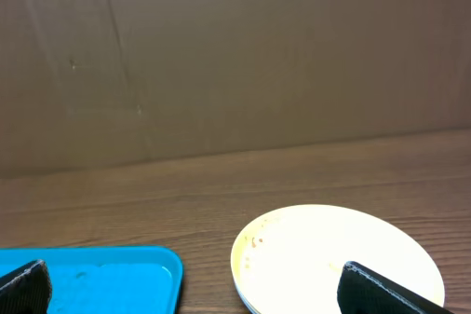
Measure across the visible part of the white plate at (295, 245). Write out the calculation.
Real span ≈ 18.1 cm
Edge pixels: (232, 270), (437, 270)
Apparent span = 437 − 232 = 205 px
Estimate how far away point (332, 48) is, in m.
0.536
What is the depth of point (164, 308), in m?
0.306
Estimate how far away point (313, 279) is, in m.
0.300
